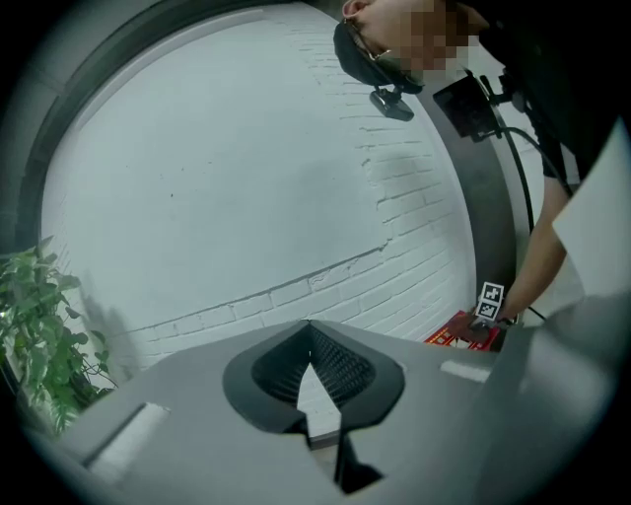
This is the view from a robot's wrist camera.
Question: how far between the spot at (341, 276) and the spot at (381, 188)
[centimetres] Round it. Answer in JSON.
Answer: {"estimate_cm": 31}

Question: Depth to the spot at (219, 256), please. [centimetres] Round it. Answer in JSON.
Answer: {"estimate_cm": 38}

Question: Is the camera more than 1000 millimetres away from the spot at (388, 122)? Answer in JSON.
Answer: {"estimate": false}

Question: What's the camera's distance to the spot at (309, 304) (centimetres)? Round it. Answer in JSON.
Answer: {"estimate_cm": 43}

